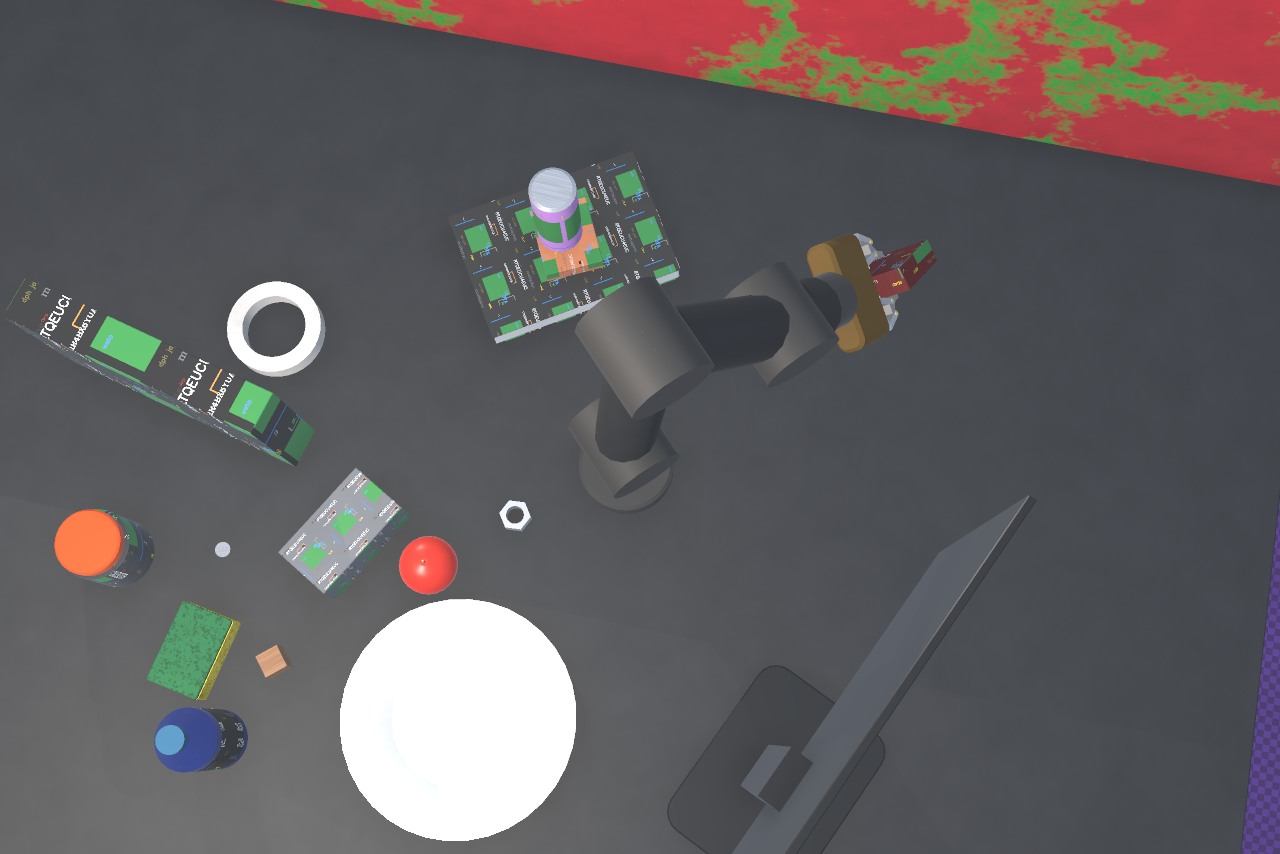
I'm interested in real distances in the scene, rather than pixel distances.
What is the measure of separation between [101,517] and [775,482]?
0.763 metres

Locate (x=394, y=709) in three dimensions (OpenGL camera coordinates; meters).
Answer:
(-0.280, -0.322, -1.579)

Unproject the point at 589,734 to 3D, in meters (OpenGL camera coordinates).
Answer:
(-0.057, -0.350, -1.574)

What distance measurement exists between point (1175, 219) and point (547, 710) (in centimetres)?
96.5

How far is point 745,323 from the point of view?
1.259 meters

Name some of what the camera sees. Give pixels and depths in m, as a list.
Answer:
- block (274, 661): 1.570 m
- book (518, 262): 1.665 m

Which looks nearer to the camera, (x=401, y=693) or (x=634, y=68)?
(x=401, y=693)

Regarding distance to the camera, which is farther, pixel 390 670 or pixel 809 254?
pixel 390 670

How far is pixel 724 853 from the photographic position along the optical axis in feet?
5.036

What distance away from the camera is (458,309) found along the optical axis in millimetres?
1686

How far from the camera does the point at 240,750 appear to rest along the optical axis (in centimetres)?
155.7

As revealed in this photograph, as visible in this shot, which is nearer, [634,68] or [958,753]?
[958,753]

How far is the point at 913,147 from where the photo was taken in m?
1.725

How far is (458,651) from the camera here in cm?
159.2

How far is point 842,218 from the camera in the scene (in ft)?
5.595

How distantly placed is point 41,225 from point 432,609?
0.693 meters

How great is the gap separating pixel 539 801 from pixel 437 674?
0.607 ft

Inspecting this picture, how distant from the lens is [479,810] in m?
1.547
